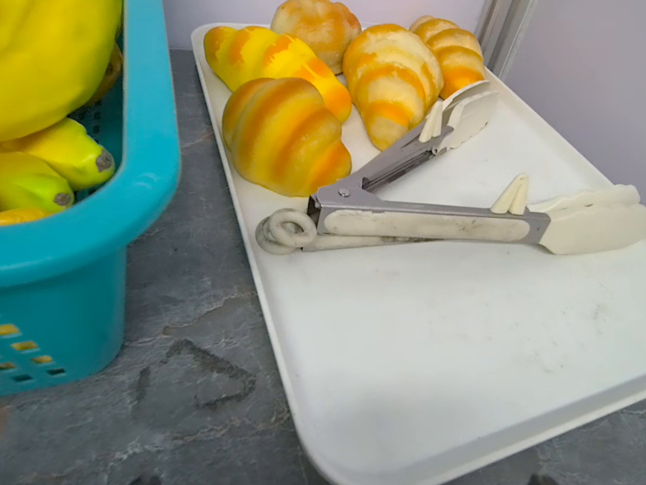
I'd like to know the distance between pixel (401, 456) and pixel (350, 359). Measure in cm. Tell me briefly.
4.4 centimeters or so.
Between pixel (86, 343) and pixel (451, 35), how far is it in cm? Tell me briefly.
36.7 centimeters
Please estimate how far pixel (451, 10) lies from pixel (299, 321). Measure in cm. Tell me briefly.
Around 38.1 centimeters, point to point.
Give the depth of pixel (401, 456) relative to the camera. Measure in cm. Tell me briefly.
16.6 centimeters or so.
Quick one: depth of pixel (299, 321) in cm? Tell me briefly.
Depth: 20.2 centimeters.
